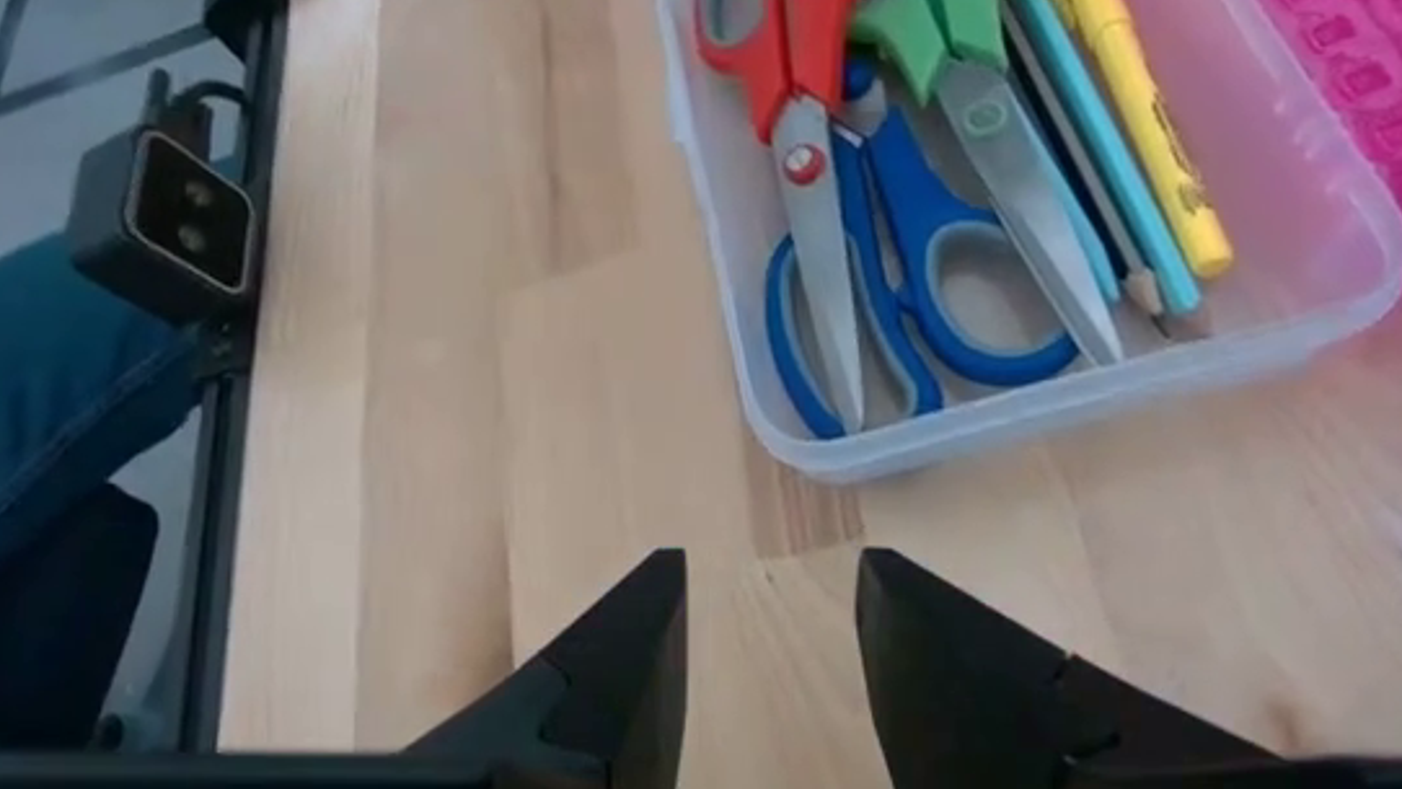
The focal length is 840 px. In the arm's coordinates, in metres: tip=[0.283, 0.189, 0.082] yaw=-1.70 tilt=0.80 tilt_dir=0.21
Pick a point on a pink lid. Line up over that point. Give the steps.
Pink lid: pixel (1395, 29)
Where the gripper would land: (863, 663)
Error right in the image: about 0.140 m
Error up in the image: about 0.146 m
Image right, in the arm's axes = (cos(yaw), sin(yaw)) = (cos(-1.70), sin(-1.70)) = (-0.129, -0.992)
Image up, in the arm's axes = (-sin(yaw), cos(yaw)) = (0.992, -0.129)
Move = error right * image right + error up * image up = 0.140 * (-0.129, -0.992) + 0.146 * (0.992, -0.129) = (0.127, -0.158) m
New position = tip + move = (0.283, 0.189) + (0.127, -0.158) = (0.410, 0.031) m
Length of the move = sqrt(0.127^2 + (-0.158)^2) = 0.203 m
Lined up before the move (within 0.02 m)? 0.203 >= 0.02, so no
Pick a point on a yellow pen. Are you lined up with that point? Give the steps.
Yellow pen: pixel (1095, 3)
Where the gripper would land: (863, 663)
Error right in the image: about 0.074 m
Error up in the image: about 0.165 m
Image right, in the arm's axes = (cos(yaw), sin(yaw)) = (cos(-1.70), sin(-1.70)) = (-0.129, -0.992)
Image up, in the arm's axes = (-sin(yaw), cos(yaw)) = (0.992, -0.129)
Move = error right * image right + error up * image up = 0.074 * (-0.129, -0.992) + 0.165 * (0.992, -0.129) = (0.154, -0.095) m
New position = tip + move = (0.283, 0.189) + (0.154, -0.095) = (0.437, 0.094) m
Length of the move = sqrt(0.154^2 + (-0.095)^2) = 0.181 m
Lined up (within 0.02 m)? 0.181 >= 0.02, so no
